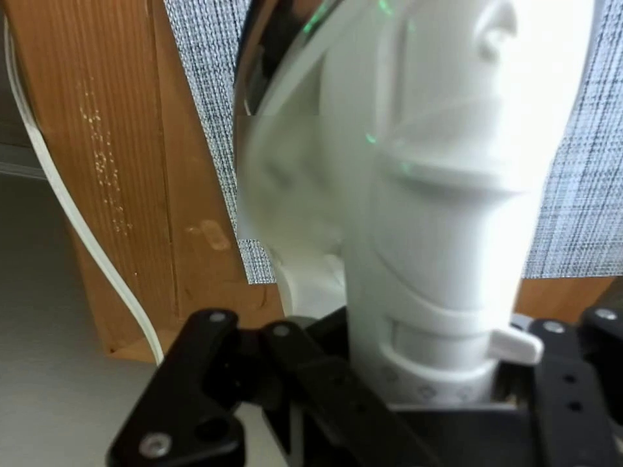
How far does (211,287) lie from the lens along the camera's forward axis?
412 mm

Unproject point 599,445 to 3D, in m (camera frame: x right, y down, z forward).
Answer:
(0.044, 0.033, 0.074)

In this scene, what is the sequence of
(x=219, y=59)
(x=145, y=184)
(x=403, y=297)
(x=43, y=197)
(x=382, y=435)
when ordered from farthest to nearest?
(x=43, y=197)
(x=145, y=184)
(x=219, y=59)
(x=403, y=297)
(x=382, y=435)

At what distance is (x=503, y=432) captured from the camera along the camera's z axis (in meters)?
0.086

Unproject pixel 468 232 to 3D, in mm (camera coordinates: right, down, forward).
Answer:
(29, 0, 88)

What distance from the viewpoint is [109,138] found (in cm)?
31.5

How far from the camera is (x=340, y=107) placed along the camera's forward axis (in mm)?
98

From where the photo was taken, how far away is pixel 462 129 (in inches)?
3.24

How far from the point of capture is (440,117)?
0.083 meters

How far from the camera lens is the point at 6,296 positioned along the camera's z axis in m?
0.791

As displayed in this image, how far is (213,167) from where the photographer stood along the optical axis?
12.76 inches

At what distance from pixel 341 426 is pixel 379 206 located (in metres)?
0.042

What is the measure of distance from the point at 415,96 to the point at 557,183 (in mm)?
263

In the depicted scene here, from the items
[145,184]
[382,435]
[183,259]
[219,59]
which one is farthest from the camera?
[183,259]

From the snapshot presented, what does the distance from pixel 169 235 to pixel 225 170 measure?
84mm

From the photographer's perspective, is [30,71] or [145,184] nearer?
[30,71]

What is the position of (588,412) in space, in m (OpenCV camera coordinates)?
(0.047, 0.031, 0.082)

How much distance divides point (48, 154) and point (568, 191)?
34.7cm

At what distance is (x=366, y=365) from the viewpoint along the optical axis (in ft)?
0.323

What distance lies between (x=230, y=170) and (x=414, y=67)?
0.832ft

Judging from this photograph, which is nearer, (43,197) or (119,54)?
(119,54)

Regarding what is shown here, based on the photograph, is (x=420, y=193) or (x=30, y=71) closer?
(x=420, y=193)

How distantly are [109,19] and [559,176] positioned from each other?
0.283m
